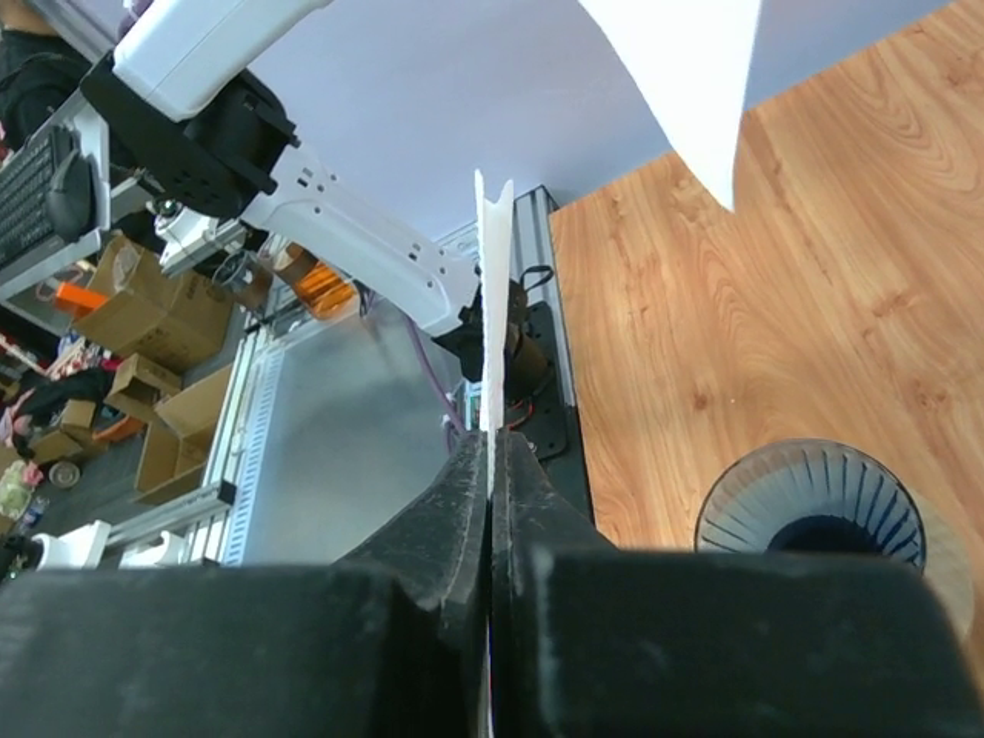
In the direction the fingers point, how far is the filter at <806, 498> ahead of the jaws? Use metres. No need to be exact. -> ~0.08 metres.
